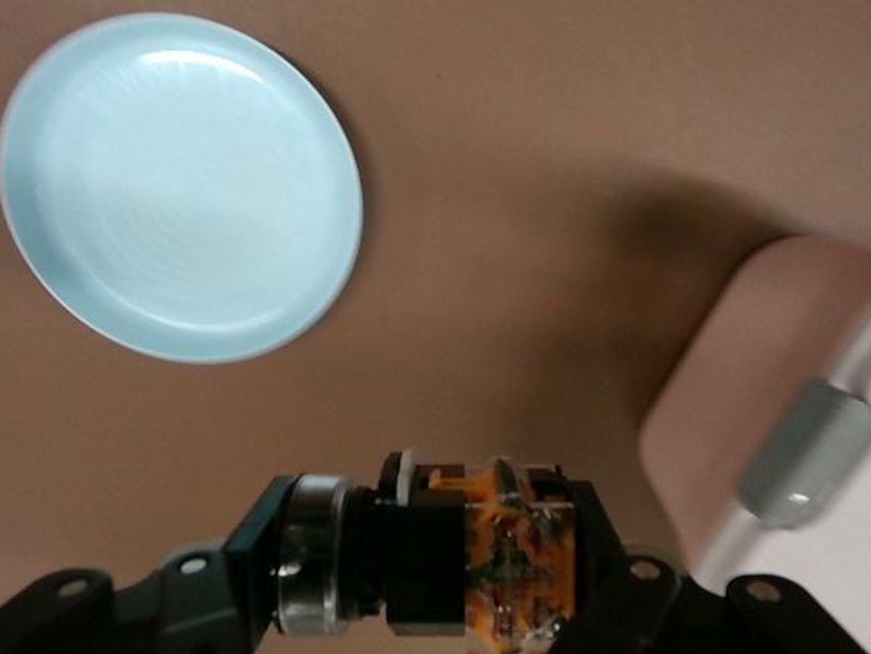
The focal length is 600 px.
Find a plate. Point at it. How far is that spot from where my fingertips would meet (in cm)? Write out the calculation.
Where the fingertips would meet: at (432, 523), depth ≈ 16.4 cm
Plate: at (179, 174), depth ≈ 32.4 cm
Ahead = object depth - fingertip depth = 32.4 - 16.4 = 16.0 cm
Right of the fingertips ≈ -14.8 cm
Down from the fingertips ≈ -12.9 cm
Total distance = sqrt(ahead^2 + right^2 + down^2) = sqrt(16.0^2 + (-14.8)^2 + (-12.9)^2) = 25.3 cm
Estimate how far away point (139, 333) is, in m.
0.344
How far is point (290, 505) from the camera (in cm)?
13.2
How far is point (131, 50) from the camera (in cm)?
29.7
